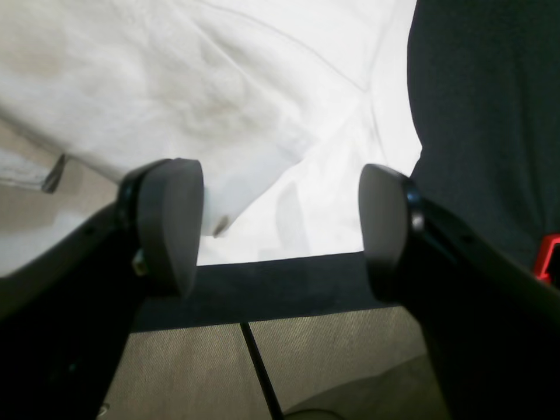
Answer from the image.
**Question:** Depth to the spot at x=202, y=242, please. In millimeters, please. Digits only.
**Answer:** 175

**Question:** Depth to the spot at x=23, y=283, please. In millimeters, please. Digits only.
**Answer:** 60

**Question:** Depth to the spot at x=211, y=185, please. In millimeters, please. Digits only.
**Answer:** 165

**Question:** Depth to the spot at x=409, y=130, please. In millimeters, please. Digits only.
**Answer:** 200

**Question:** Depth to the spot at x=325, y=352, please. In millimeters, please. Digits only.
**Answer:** 1180

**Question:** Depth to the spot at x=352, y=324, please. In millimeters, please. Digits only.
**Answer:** 1185

